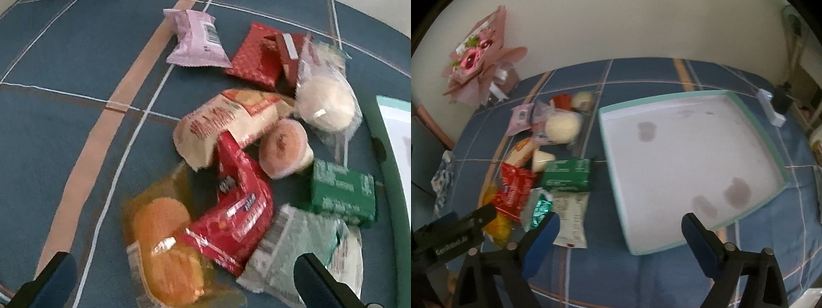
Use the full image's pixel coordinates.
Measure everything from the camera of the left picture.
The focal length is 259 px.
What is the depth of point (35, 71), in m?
0.276
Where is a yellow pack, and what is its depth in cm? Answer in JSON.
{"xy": [169, 263], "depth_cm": 13.7}
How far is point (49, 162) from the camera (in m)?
0.221
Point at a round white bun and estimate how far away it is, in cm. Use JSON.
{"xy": [326, 101], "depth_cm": 17.6}
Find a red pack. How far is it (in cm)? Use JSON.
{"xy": [235, 216], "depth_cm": 14.7}
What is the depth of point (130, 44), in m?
0.280
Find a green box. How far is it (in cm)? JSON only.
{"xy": [345, 193], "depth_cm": 17.0}
